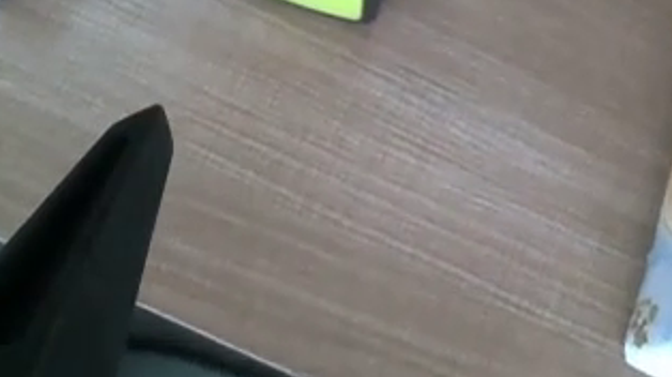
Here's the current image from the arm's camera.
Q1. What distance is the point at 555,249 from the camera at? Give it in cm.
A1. 30.7

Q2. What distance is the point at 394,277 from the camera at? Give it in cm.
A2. 30.4

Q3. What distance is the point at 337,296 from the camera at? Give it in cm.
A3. 30.3

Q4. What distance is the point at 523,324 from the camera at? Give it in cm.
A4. 30.2

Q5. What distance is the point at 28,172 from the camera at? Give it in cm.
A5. 30.7

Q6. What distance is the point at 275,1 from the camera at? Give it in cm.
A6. 32.0

